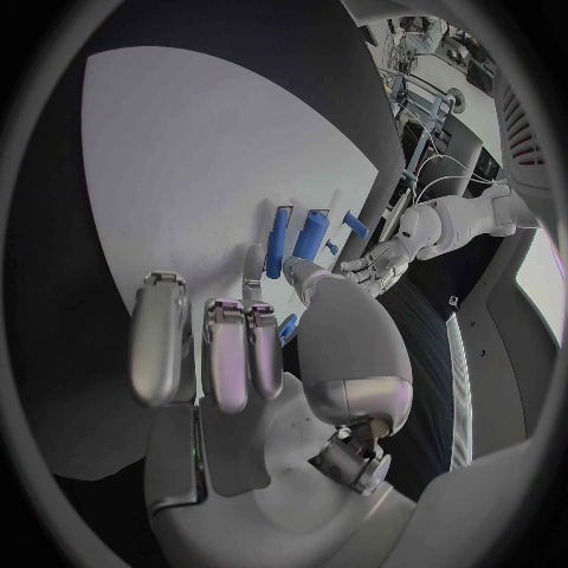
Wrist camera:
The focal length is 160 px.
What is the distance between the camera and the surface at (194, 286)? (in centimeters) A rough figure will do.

~11 cm

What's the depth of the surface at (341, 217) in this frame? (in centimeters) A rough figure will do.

~23 cm

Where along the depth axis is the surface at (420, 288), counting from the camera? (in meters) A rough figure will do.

~1.80 m

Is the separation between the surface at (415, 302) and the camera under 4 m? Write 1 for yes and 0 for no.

1

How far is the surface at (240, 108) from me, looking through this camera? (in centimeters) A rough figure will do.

~7 cm

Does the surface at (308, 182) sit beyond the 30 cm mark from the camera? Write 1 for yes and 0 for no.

0

